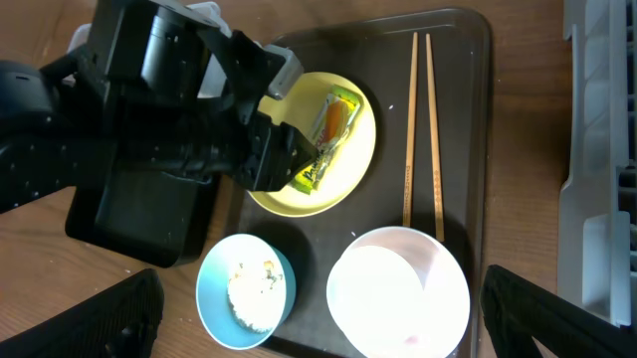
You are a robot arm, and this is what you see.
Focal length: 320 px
> Distance from the jaw tips to the light-blue bowl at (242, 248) along the approach axis?
9.6 inches.
> Can you confirm the jaws are lined up with the snack wrapper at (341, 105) to within 0.62 inches?
Nope.
> do i go right to grab the light-blue bowl?
Nope.
> Along the approach direction, how far is the snack wrapper past the fingertips?
12.6 inches.
